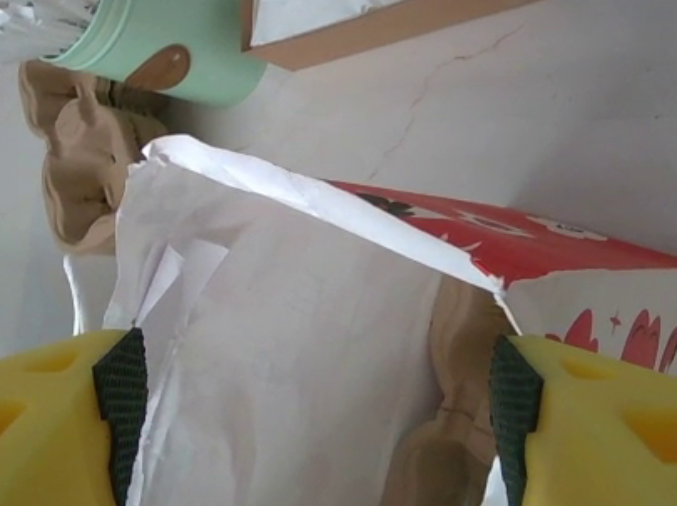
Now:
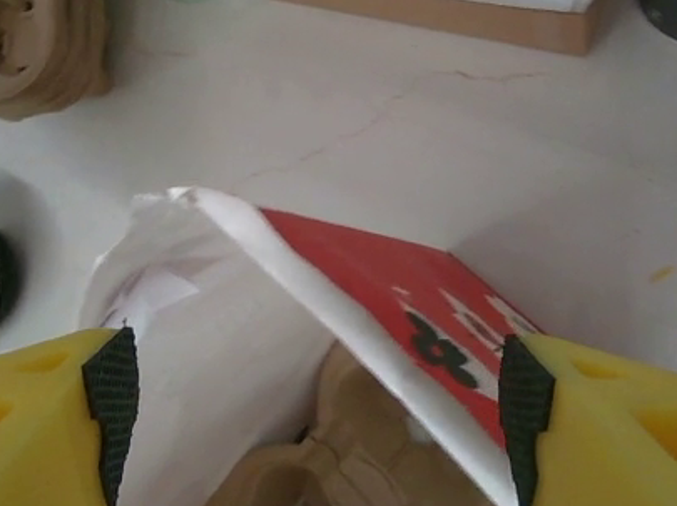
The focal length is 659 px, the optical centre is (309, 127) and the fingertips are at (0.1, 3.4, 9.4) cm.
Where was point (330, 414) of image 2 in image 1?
[451, 381]
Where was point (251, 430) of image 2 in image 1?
[390, 418]
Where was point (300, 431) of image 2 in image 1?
[435, 408]
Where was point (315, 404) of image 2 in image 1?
[435, 376]
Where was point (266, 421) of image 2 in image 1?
[402, 408]
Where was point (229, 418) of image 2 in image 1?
[356, 406]
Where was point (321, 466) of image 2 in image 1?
[464, 434]
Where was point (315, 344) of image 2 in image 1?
[413, 319]
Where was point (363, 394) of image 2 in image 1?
[473, 352]
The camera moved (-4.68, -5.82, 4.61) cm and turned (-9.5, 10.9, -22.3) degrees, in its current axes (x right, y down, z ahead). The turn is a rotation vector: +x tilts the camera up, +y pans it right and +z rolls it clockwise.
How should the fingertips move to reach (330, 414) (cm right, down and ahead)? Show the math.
Match in image 1: (451, 381)
Lens distortion: small
Corrected for the turn = (451, 381) rotated by (9.5, -10.9, 22.3) degrees = (243, 271)
Disparity in y = 271 - 414 = -143 px
Pixels from centre = 271 - 127 = 144 px
Depth = (focal length * move down - pixels from centre * move ahead) / disparity = (659 * (-5.82) - 144 * 4.61) / (-143) = (-3835.38 - 663.84) / (-143) = -4499.22 / (-143) = 31.5 cm
Right of the camera ~ 1.0 cm
Down from the camera ~ 13.9 cm
Offset = (right, down, depth) - fingertips = (1.0, 13.9, 31.5) - (0.1, 3.4, 9.4) = (0.9, 10.5, 22.1) cm
Between the fingers? no
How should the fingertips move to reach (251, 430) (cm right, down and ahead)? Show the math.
Match in image 1: (390, 418)
Lens distortion: small
Corrected for the turn = (390, 418) rotated by (9.5, -10.9, 22.3) degrees = (175, 284)
Disparity in y = 284 - 430 = -146 px
Pixels from centre = 284 - 127 = 157 px
Depth = (focal length * move down - pixels from centre * move ahead) / disparity = (659 * (-5.82) - 157 * 4.61) / (-146) = (-3835.38 - 723.77) / (-146) = -4559.15 / (-146) = 31.2 cm
Right of the camera ~ -2.8 cm
Down from the camera ~ 14.5 cm
Offset = (right, down, depth) - fingertips = (-2.8, 14.5, 31.2) - (0.1, 3.4, 9.4) = (-2.9, 11.1, 21.8) cm
Between the fingers? no
